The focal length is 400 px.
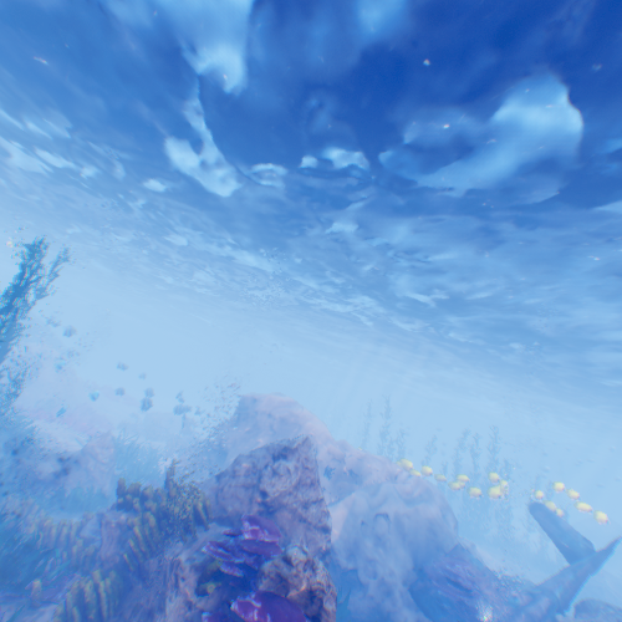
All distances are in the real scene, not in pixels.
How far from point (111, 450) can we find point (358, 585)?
11224 mm

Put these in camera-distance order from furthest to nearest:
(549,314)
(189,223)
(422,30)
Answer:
(189,223), (549,314), (422,30)

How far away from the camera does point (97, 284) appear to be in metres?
56.4

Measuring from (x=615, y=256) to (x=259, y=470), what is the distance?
12.7 metres

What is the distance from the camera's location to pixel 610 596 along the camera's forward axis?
23.0 metres

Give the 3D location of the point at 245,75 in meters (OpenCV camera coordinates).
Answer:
(-1.66, -6.04, 9.82)

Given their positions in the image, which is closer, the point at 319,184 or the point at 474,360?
the point at 319,184

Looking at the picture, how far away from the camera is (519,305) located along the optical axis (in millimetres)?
18685

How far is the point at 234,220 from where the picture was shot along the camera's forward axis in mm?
19346

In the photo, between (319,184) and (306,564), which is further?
(319,184)

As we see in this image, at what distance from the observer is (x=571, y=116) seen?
801 centimetres

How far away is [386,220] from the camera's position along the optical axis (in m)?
14.8

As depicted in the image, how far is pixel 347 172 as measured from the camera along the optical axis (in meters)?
12.5

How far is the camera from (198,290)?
3901 centimetres

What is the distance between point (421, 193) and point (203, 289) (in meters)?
28.7

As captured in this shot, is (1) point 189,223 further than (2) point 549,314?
Yes

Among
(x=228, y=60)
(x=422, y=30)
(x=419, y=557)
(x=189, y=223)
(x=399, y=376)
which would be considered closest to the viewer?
(x=422, y=30)

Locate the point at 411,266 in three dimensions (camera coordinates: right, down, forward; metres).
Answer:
(4.68, -2.10, 18.20)

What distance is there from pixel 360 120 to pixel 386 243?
712 cm

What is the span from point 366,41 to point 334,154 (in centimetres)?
412

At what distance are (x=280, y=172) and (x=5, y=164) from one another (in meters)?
17.4

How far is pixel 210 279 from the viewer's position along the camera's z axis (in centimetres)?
3286

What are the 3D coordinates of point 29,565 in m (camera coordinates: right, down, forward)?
(-5.89, 5.29, 9.04)
